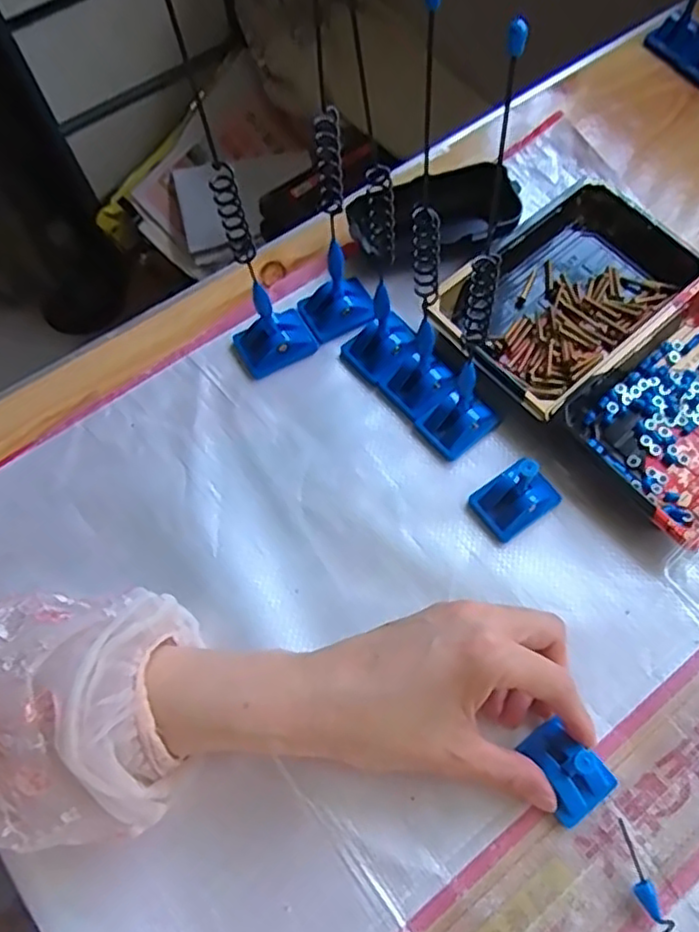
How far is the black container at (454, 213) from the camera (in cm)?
43.7
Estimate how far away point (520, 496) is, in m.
0.35
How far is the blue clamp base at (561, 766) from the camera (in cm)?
32.6
